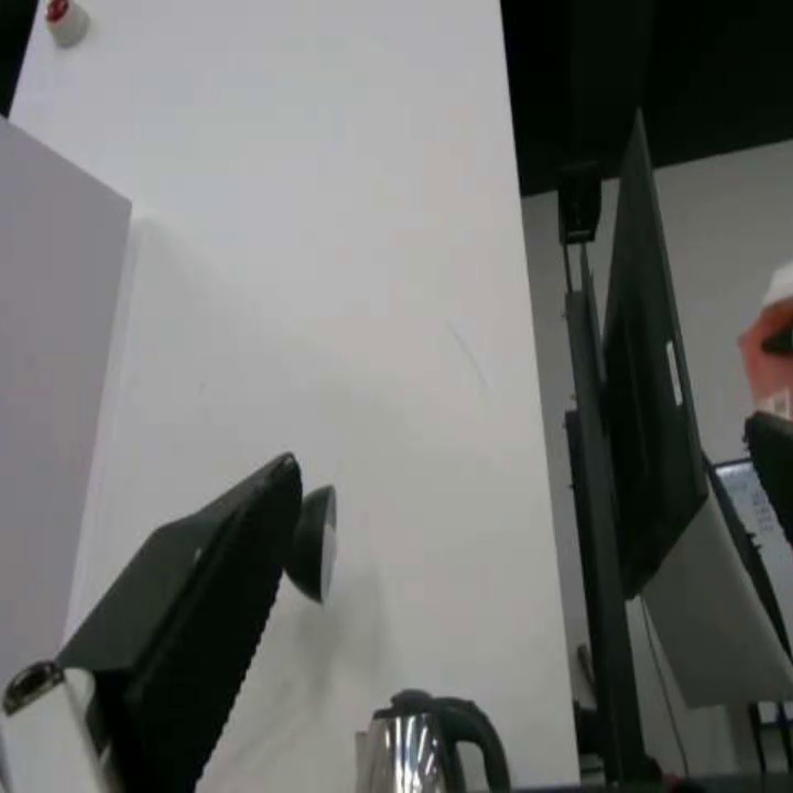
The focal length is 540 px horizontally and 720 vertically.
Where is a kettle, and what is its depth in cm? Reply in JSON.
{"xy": [408, 747], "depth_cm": 68.2}
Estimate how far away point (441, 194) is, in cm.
103.8
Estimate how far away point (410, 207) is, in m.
1.040
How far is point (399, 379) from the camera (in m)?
0.964
